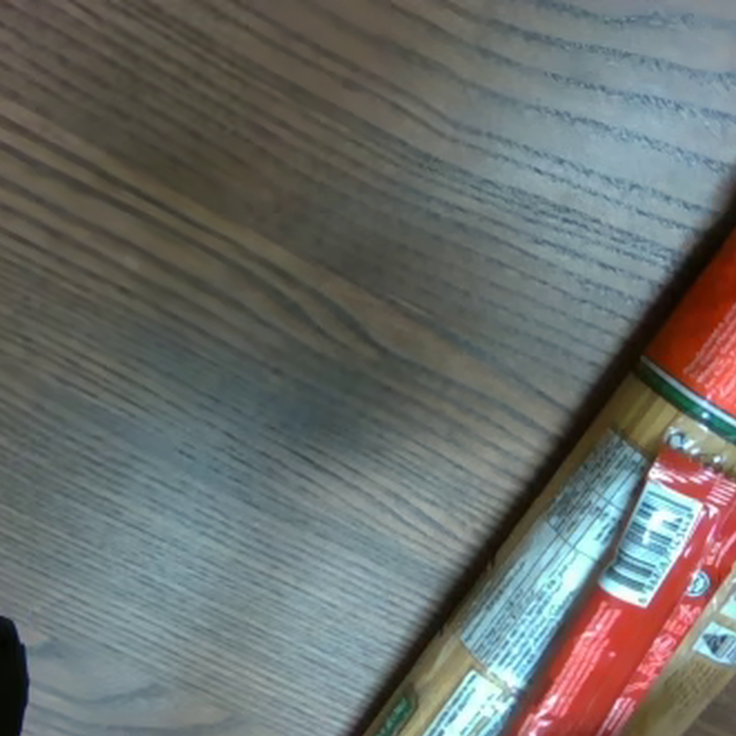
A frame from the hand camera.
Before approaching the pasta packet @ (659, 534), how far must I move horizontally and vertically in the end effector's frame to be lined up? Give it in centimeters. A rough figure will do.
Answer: 7 to the right / 4 down
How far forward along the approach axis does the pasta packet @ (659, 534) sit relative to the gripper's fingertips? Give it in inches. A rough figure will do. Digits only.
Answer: 3
